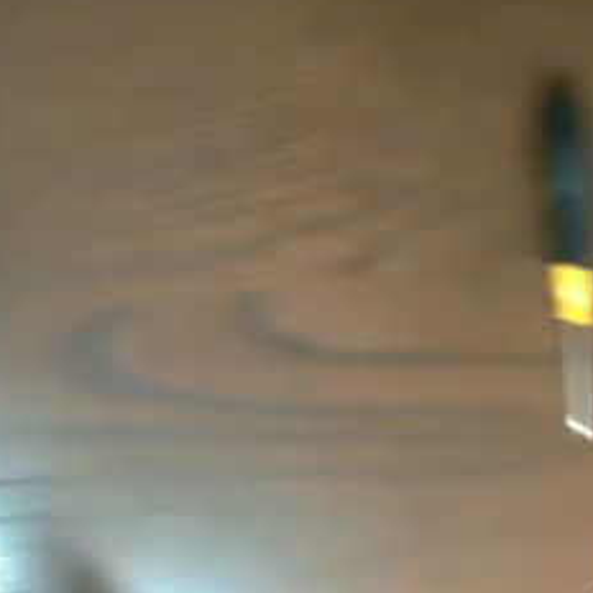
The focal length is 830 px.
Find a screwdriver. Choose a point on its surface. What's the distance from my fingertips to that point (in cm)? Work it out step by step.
Where the fingertips would meet: at (205, 582), depth ≈ 9.5 cm
Screwdriver: at (563, 139), depth ≈ 35.7 cm
Forward = object depth − fingertip depth = 35.7 − 9.5 = 26.2 cm
Right of the fingertips ≈ 15.4 cm
Down from the fingertips ≈ -9.5 cm
Distance = √(forward² + right² + down²) = √(26.2² + 15.4² + (-9.5)²) = 31.8 cm
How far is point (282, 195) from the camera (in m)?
0.368
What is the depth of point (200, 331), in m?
0.369
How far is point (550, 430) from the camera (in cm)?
36.8
